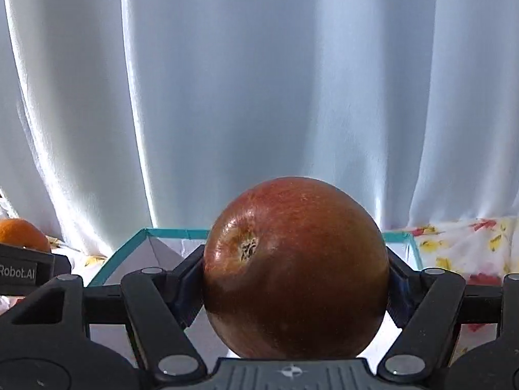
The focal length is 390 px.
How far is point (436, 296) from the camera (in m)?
0.079
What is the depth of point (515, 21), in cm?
37.3
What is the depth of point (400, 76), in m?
0.417
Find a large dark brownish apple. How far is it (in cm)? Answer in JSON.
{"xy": [296, 267], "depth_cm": 9.4}
